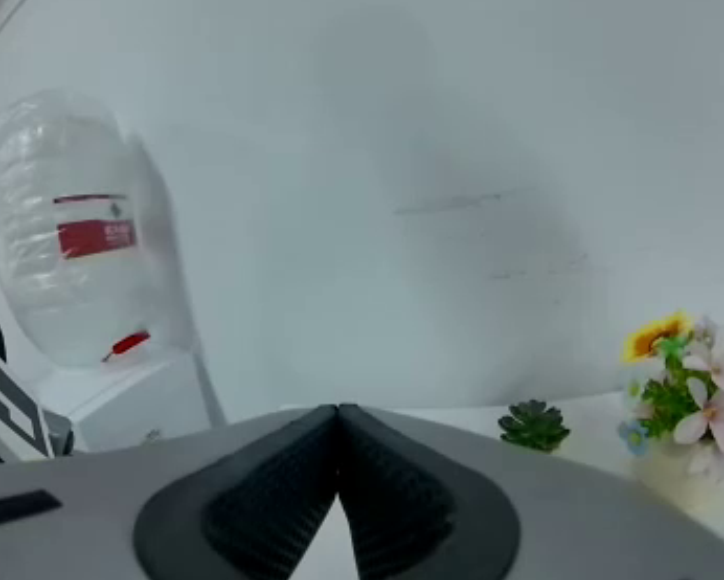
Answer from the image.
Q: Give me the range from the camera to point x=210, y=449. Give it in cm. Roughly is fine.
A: 8 centimetres.
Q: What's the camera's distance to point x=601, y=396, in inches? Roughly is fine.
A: 17 inches.
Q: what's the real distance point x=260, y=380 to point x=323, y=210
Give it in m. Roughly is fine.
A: 0.35 metres.
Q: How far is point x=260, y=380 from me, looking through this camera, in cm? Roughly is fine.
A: 60 centimetres.
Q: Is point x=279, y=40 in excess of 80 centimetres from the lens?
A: No.
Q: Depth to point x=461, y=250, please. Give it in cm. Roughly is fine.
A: 47 centimetres.
